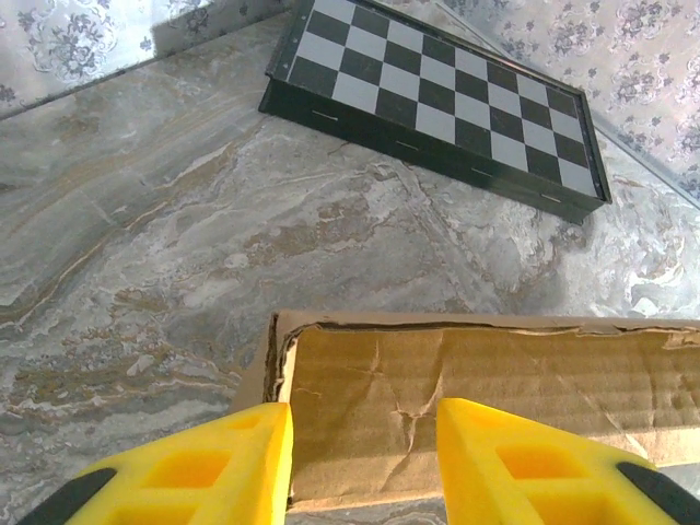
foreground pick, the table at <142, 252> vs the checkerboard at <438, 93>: the table
